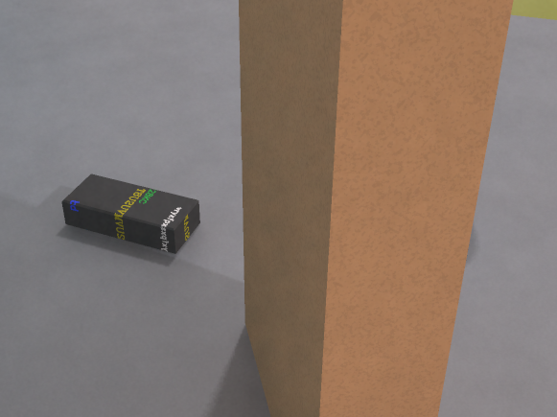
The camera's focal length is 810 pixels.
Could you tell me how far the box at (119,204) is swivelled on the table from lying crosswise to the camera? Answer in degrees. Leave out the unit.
22
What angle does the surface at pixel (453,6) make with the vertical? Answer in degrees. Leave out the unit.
0
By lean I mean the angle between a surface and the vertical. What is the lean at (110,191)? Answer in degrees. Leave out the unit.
90
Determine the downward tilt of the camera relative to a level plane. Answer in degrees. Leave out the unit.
36
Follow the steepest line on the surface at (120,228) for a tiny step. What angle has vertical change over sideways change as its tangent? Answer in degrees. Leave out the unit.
90
